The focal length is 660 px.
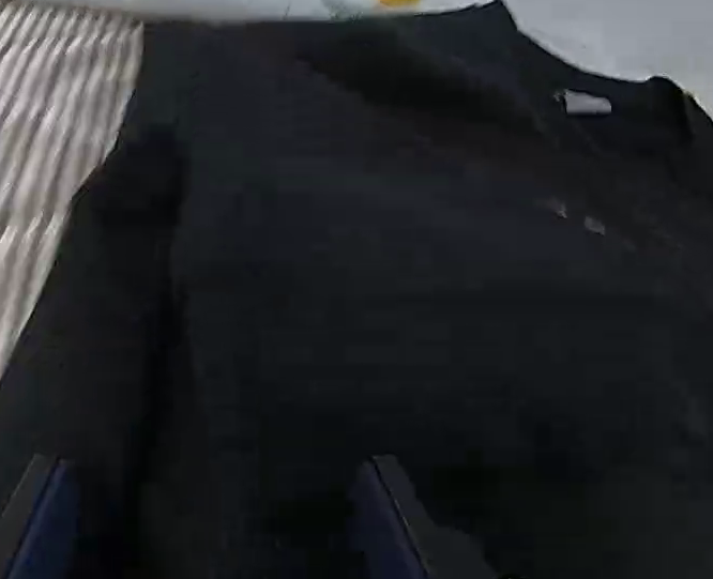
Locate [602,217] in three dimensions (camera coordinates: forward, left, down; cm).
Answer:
(31.4, -12.5, -3.5)

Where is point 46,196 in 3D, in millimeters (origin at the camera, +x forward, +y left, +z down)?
(227, 116, -36)

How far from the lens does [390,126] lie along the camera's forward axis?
11.36 inches

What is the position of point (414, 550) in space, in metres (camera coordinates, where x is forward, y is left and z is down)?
(0.092, -0.010, 0.038)

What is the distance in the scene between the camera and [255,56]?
283 mm

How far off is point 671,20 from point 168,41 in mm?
390

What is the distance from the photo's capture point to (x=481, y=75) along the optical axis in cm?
33.1

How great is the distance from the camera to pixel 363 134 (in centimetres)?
27.5

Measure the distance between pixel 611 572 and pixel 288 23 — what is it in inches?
10.77

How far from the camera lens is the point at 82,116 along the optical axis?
0.268 meters

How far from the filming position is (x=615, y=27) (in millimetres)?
440

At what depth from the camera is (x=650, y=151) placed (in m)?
0.392

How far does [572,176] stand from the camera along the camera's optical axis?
332mm

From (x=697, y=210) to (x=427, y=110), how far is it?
18.9 centimetres

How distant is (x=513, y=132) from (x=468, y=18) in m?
0.080

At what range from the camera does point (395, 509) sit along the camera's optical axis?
0.101 m

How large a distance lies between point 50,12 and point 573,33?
351mm

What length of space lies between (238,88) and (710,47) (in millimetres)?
424
